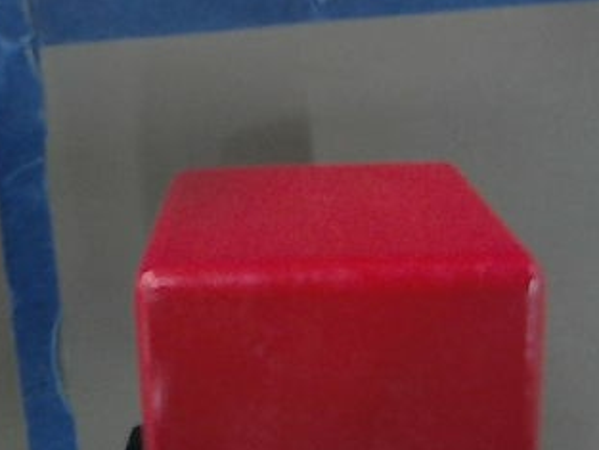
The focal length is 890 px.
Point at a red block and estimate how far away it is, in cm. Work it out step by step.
Position in the image: (343, 316)
Edge pixels: (142, 386), (538, 386)
Size in the image = 538 - 142 = 396 px
Actual size ≈ 5.3 cm
Distance = focal length · actual size / size in the image = 890 · 5.3 / 396 = 11.9 cm
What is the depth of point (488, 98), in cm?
17.1
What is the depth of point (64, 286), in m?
0.175
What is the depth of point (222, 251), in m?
0.117
